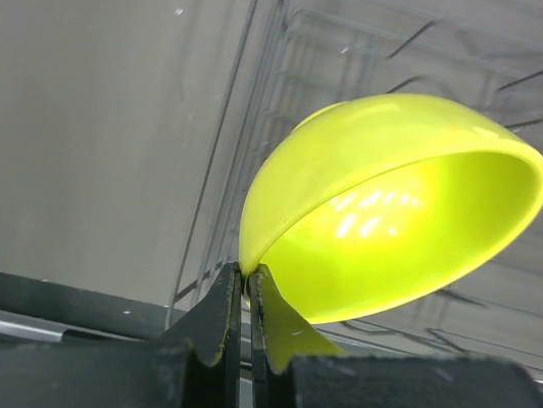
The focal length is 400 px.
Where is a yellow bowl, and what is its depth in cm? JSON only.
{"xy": [392, 201], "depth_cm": 18.6}
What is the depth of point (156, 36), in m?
0.303
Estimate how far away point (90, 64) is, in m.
0.304
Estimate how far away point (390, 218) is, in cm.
18.9
